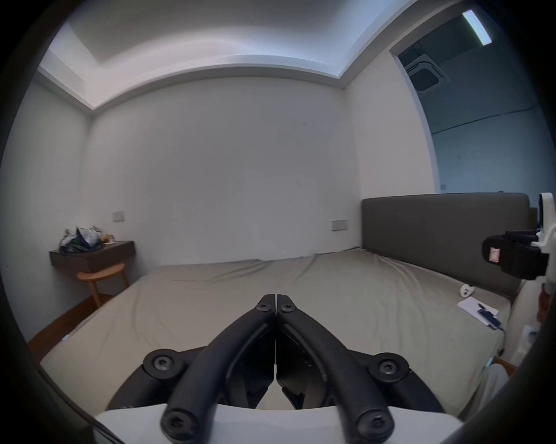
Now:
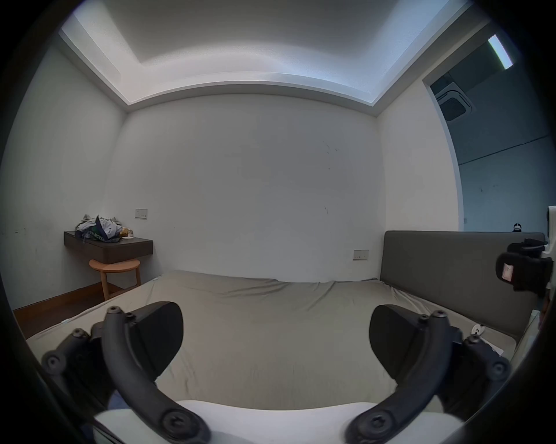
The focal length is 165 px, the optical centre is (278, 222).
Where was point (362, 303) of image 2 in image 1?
[346, 273]
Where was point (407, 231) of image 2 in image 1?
[383, 198]
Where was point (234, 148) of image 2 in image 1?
[201, 134]
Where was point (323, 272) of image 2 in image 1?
[305, 246]
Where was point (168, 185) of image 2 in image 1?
[140, 182]
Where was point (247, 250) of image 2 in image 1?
[226, 234]
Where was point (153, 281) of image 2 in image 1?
[140, 281]
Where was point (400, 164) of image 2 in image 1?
[370, 133]
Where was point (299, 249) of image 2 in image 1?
[277, 227]
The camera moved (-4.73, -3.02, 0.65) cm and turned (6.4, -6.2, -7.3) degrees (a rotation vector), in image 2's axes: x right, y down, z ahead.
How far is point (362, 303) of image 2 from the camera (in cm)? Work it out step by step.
Match in image 1: (346, 273)
Lens distortion: too large to triangulate
Depth by eye: about 92.2 cm
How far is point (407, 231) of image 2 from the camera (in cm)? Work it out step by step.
Match in image 1: (383, 198)
Lens distortion: too large to triangulate
Depth by eye: about 110.8 cm
